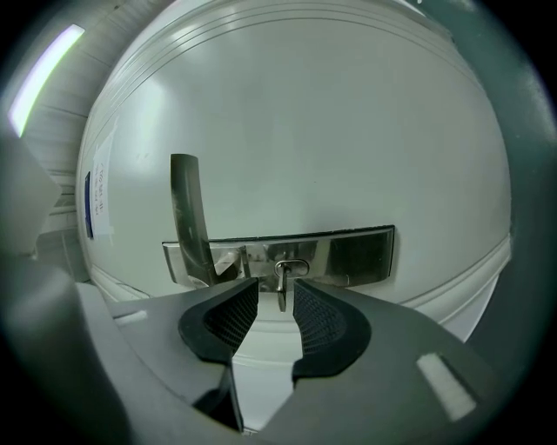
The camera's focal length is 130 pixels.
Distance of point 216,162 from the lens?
About 5.3 inches.
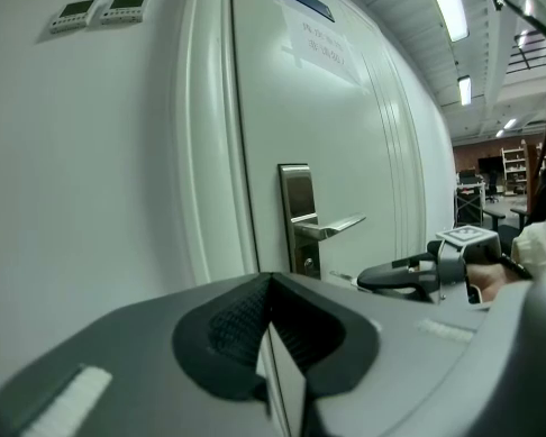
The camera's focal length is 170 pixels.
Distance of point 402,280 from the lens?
About 6.9 inches.
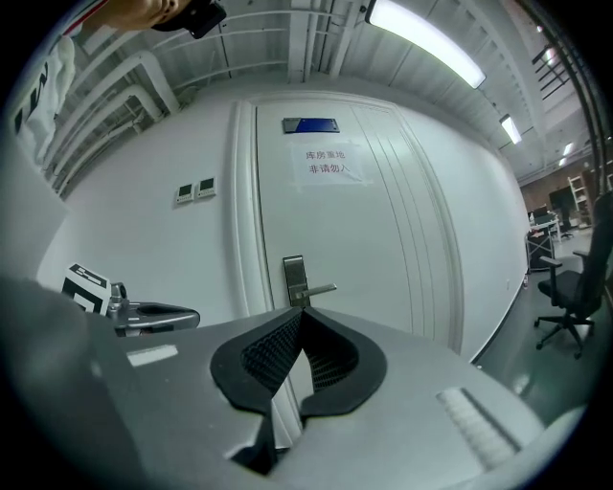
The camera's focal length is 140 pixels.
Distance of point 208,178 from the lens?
About 20.3 inches.
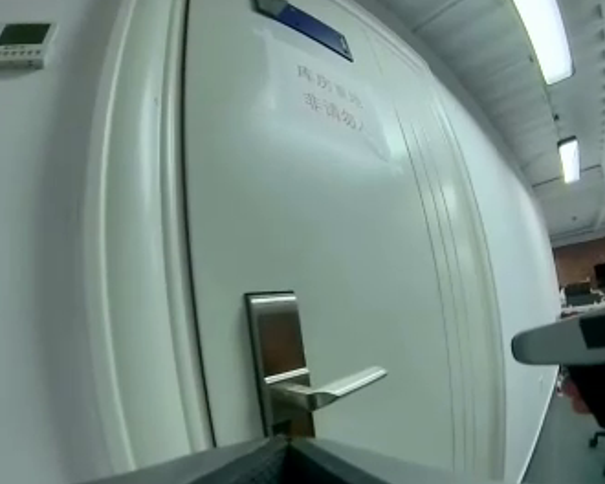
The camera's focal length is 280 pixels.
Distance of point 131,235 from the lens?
About 9.4 inches.
